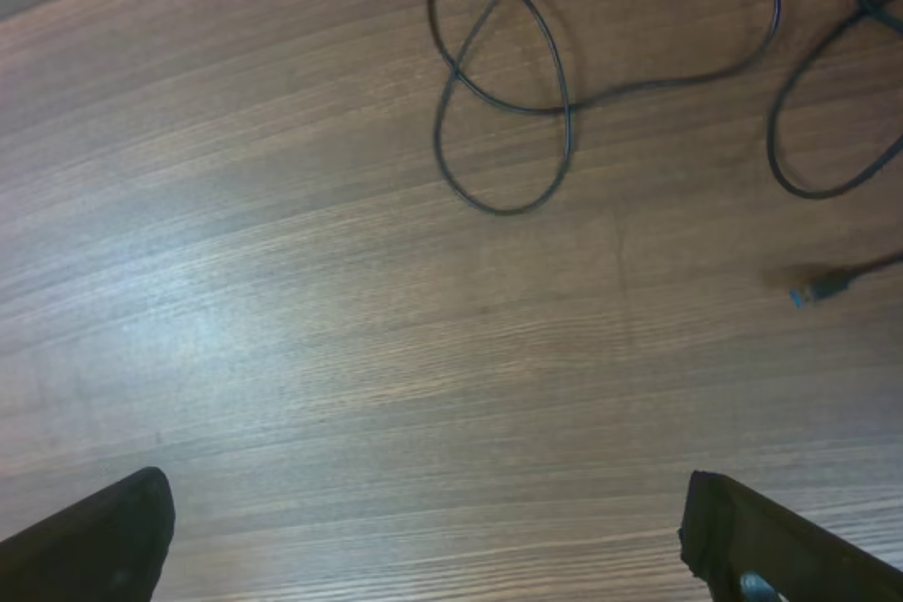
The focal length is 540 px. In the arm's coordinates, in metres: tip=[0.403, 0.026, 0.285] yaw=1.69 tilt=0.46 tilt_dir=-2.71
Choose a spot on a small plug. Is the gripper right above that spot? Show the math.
Small plug: pixel (830, 283)
Where the gripper would land: (500, 352)
Error right in the picture ≈ 0.214 m
Error up in the picture ≈ 0.050 m
Picture right, in the arm's axes = (cos(yaw), sin(yaw)) = (cos(1.69), sin(1.69)) = (-0.119, 0.993)
Picture up, in the arm's axes = (-sin(yaw), cos(yaw)) = (-0.993, -0.119)
Move = error right × picture right + error up × picture up = 0.214 × (-0.119, 0.993) + 0.050 × (-0.993, -0.119) = (-0.075, 0.207) m
New position = tip + move = (0.403, 0.026) + (-0.075, 0.207) = (0.328, 0.233) m
Length of the move = √((-0.075)² + 0.207²) = 0.220 m
Lined up (within 0.02 m)? 0.220 ≥ 0.02, so no
